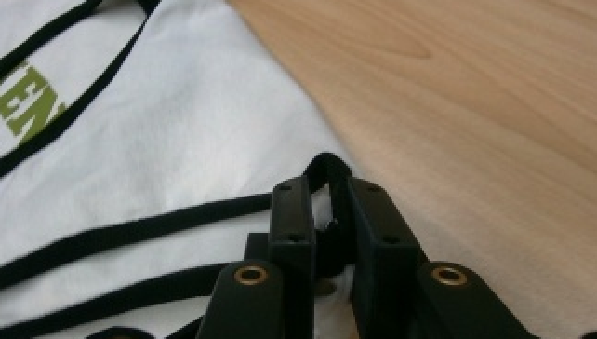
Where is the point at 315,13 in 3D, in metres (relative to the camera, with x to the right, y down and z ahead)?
(0.007, -0.067, 0.178)

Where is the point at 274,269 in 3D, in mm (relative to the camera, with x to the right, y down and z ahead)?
(-4, 17, 70)

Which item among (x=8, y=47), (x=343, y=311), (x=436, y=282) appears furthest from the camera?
(x=8, y=47)

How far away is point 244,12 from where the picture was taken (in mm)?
186

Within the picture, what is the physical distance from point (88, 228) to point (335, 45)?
11.6 cm

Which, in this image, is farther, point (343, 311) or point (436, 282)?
point (343, 311)

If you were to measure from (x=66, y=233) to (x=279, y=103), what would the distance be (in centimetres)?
8.7

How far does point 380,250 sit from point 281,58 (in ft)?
0.379

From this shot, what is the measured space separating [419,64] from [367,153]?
4.4 cm

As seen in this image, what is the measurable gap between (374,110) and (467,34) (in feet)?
0.164

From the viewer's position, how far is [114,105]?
157 mm

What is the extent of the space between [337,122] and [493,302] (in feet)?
0.313

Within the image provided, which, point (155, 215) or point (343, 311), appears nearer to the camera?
point (343, 311)

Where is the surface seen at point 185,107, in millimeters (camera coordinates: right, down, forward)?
(-43, -24, 154)

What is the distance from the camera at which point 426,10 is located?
16.9cm

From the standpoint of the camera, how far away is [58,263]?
130mm

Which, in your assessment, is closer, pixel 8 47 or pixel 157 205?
pixel 157 205

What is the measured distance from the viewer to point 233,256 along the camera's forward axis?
10.4cm

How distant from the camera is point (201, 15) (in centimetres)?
17.2

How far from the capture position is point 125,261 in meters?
0.123

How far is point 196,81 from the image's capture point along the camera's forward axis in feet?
0.521

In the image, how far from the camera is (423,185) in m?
0.131

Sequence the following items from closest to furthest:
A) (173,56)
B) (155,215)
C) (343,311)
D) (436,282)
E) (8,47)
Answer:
1. (436,282)
2. (343,311)
3. (155,215)
4. (173,56)
5. (8,47)
